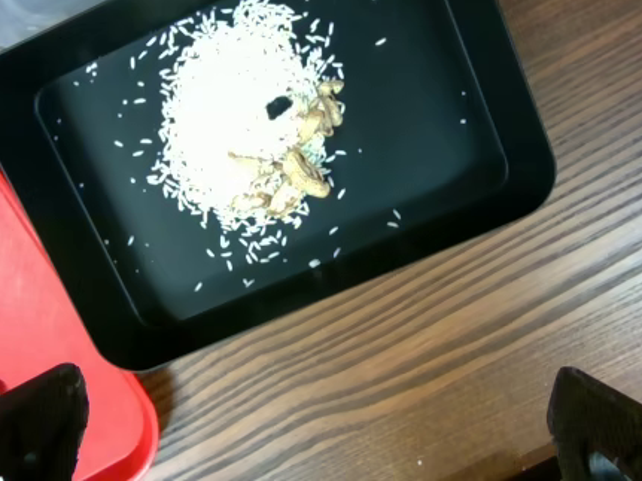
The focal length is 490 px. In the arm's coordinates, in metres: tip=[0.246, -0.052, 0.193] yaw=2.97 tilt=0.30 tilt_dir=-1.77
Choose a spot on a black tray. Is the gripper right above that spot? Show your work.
Black tray: at (462, 174)
Spot straight below the gripper: (315, 226)
Offset right in the image ≈ 0.087 m
Offset up in the image ≈ 0.032 m
Image right, in the arm's axes = (cos(yaw), sin(yaw)) = (cos(2.97), sin(2.97)) = (-0.985, 0.171)
Image up, in the arm's axes = (-sin(yaw), cos(yaw)) = (-0.171, -0.985)
Move = offset right · image right + offset up · image up = 0.087 · (-0.985, 0.171) + 0.032 · (-0.171, -0.985) = (-0.091, -0.017) m
Goal = tip + move = (0.246, -0.052) + (-0.091, -0.017) = (0.155, -0.069) m
Length of the move = √((-0.091)² + (-0.017)²) = 0.093 m
Lined up (within 0.02 m)? 0.093 ≥ 0.02, so no
